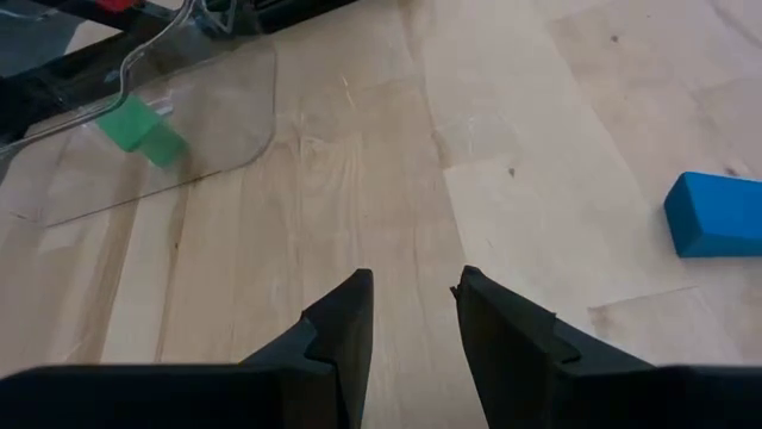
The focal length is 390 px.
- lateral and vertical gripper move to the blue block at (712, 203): 12.5 cm right, then 0.5 cm up
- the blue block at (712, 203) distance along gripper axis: 5.5 cm
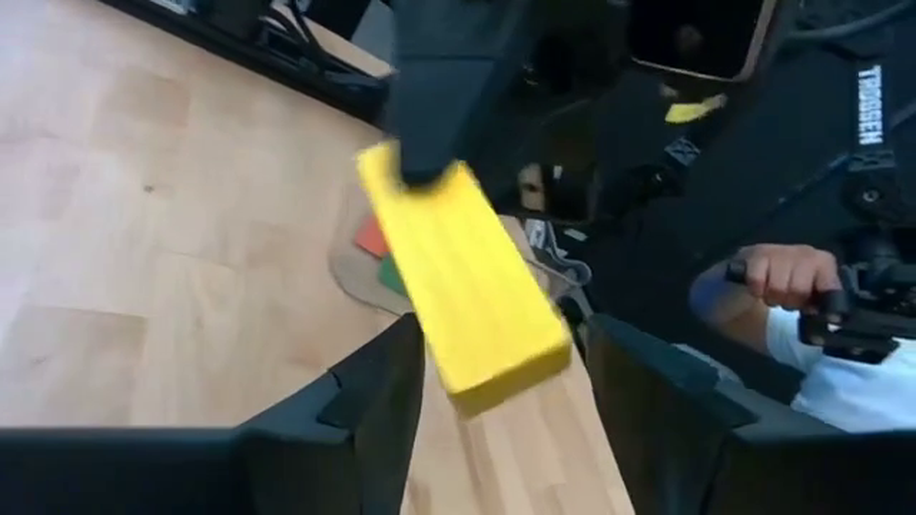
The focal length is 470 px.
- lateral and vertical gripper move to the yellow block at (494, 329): 0.4 cm left, then 1.4 cm up
